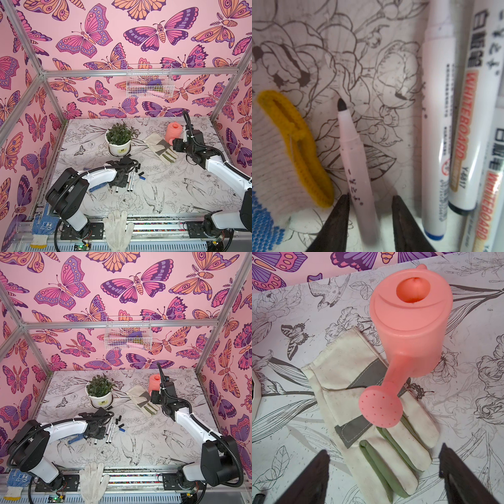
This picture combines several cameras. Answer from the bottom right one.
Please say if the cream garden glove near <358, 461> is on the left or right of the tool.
Left
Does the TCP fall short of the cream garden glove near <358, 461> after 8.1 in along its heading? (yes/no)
No
